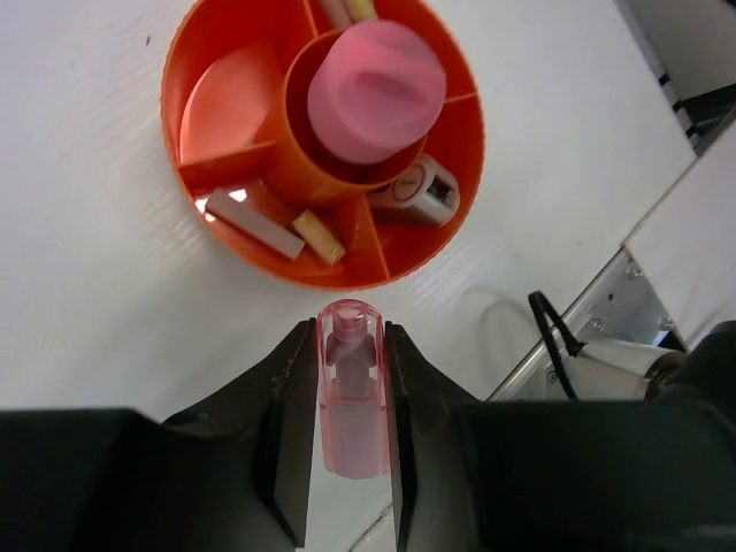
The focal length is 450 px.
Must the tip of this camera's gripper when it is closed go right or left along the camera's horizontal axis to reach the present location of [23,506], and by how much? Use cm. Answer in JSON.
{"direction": "left", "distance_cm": 1.6}

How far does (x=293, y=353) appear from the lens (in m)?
0.11

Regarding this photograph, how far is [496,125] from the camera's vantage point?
1.111 feet

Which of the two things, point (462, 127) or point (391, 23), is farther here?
point (462, 127)

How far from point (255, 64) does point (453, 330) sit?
0.713ft

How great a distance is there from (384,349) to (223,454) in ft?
0.27

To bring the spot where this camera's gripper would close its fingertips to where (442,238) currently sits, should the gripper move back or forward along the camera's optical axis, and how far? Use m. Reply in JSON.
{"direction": "forward", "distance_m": 0.078}

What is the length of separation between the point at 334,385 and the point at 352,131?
0.280 feet

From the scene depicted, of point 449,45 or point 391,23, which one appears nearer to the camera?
point 391,23

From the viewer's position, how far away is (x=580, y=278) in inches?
14.54

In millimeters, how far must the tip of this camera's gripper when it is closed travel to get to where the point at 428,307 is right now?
180

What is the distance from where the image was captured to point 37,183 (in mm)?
240

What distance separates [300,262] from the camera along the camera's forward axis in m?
0.25

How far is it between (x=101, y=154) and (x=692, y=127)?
0.51m

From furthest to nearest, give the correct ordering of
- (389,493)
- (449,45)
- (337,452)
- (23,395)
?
1. (389,493)
2. (23,395)
3. (449,45)
4. (337,452)

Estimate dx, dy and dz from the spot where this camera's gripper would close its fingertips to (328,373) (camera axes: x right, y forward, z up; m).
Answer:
(-0.008, 0.001, -0.014)

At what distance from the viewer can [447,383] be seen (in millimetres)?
93

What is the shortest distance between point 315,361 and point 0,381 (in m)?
0.21

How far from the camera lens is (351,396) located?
6.09 inches

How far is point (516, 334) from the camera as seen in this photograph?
0.35 metres

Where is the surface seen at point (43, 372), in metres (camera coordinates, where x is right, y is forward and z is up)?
(-0.180, 0.244, -0.052)

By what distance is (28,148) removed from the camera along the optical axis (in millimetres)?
238

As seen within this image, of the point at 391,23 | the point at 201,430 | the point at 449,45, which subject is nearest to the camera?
the point at 201,430

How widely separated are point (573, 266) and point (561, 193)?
0.06 meters

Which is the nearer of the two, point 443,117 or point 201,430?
point 201,430

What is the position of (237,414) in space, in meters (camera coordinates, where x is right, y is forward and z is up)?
(-0.022, 0.075, -0.023)

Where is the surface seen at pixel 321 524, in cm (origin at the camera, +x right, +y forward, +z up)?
(-3.4, 30.0, -16.7)
